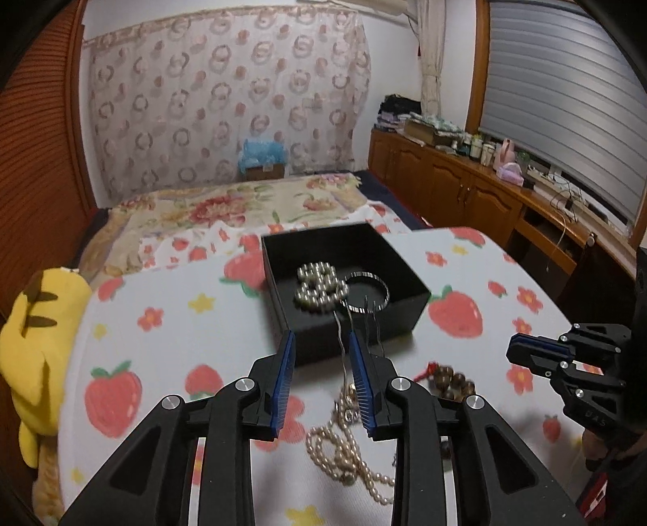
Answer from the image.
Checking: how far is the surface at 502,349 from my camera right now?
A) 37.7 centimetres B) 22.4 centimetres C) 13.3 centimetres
B) 22.4 centimetres

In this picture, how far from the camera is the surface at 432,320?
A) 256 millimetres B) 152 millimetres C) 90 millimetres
A) 256 millimetres

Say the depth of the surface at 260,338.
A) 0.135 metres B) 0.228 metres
B) 0.228 metres

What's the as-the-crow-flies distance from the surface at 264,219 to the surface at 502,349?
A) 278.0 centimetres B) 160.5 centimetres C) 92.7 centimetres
C) 92.7 centimetres

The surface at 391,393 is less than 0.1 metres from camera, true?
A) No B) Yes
B) Yes

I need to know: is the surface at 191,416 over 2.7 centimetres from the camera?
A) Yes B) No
A) Yes

